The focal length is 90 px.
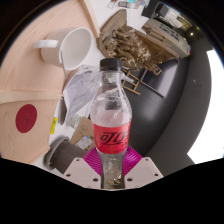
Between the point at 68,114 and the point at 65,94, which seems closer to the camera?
the point at 65,94

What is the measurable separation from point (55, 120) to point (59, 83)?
0.519 ft

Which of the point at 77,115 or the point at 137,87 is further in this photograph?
the point at 137,87

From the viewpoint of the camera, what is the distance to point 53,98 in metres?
0.22

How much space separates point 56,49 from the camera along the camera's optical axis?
0.264 feet

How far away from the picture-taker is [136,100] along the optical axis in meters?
2.29

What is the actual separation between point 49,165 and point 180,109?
9.812 feet

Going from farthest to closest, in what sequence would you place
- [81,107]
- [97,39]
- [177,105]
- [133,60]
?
[177,105] → [81,107] → [133,60] → [97,39]

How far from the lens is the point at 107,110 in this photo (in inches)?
3.57

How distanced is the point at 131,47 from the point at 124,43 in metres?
0.05

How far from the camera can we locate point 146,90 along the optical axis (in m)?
2.21

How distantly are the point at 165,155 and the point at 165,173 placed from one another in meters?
0.56

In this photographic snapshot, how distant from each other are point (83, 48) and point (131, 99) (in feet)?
7.31

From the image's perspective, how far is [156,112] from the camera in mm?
2298

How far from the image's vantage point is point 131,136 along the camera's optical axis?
2.51 meters

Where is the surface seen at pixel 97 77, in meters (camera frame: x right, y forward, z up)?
(-0.096, 0.526, 0.218)

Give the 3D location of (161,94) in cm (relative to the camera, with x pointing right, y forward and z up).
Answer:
(133.5, 208.6, 46.4)

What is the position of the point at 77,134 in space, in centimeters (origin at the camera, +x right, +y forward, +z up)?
(-29.3, 67.3, -19.2)

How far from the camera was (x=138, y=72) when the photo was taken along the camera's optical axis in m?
2.12

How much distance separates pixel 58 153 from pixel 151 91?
242.0cm

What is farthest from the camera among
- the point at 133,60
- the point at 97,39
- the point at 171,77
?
the point at 171,77

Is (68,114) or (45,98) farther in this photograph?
(68,114)

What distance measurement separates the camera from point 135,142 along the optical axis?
2547 mm
